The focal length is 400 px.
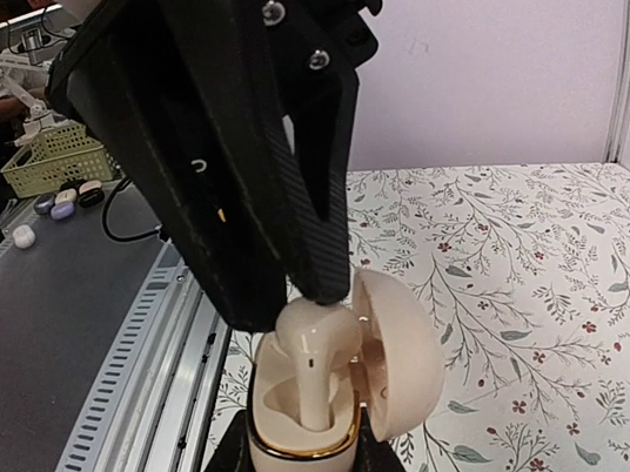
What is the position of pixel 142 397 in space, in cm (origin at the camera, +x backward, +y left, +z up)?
(-33.4, 16.1, -15.4)

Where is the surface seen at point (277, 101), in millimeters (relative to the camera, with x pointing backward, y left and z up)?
(-73, 7, 26)

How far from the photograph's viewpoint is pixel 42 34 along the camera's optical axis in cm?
65.9

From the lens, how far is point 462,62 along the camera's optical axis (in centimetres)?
63.2

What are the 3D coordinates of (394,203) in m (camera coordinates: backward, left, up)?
(-0.591, -0.119, 0.048)

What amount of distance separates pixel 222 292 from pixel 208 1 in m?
0.057

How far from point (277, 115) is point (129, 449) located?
335mm

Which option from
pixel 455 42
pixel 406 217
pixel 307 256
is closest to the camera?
pixel 307 256

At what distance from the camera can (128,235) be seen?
573mm

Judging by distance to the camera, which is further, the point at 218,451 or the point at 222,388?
the point at 222,388

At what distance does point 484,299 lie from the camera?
40.9 centimetres

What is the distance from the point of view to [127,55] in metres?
0.082

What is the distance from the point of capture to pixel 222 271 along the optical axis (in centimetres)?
7.4

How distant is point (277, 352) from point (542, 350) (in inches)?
14.15

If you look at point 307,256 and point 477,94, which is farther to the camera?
point 477,94

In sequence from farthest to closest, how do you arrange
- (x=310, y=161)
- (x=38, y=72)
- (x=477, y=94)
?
(x=38, y=72), (x=477, y=94), (x=310, y=161)

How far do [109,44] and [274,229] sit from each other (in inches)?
2.44

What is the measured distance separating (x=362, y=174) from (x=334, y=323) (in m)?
0.624

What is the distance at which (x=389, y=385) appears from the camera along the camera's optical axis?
6.0 centimetres

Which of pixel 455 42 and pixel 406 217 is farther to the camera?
pixel 455 42

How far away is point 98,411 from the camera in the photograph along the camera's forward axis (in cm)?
31.8

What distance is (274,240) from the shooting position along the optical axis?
2.72 inches

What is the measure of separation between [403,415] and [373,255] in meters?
0.436
